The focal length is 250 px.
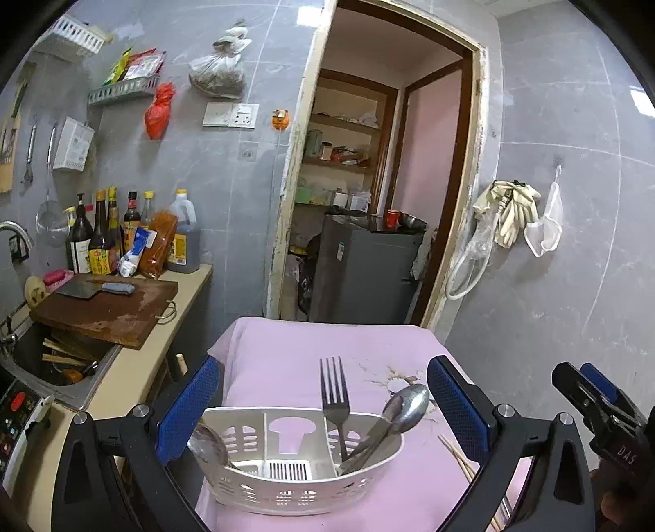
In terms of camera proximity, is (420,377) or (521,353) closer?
(420,377)

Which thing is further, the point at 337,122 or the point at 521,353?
the point at 337,122

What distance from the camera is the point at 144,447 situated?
4.7 cm

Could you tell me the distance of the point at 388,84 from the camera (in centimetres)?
161.1

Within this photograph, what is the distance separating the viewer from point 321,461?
9.53 inches

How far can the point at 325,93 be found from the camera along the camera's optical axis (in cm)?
171.1

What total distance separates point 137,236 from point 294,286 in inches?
51.52

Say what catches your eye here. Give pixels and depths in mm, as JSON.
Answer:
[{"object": "white caddy", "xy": [287, 487], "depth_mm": 148}, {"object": "pink cloth", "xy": [287, 356], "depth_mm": 454}, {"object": "spoon", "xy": [407, 405], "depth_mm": 194}]

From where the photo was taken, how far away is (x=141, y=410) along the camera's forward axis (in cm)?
6.1

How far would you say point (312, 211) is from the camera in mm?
2036

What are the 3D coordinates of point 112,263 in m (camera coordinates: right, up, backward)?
(-0.623, 0.066, -0.551)

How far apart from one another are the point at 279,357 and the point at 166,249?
0.484 meters

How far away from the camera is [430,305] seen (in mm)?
1101

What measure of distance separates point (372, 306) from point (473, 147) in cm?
99.9

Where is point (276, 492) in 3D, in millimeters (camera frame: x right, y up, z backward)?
(-39, -172, -154)

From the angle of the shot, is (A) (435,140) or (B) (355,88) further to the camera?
(B) (355,88)

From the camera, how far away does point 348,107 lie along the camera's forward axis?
1.793m

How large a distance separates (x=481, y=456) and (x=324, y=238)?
5.264 feet
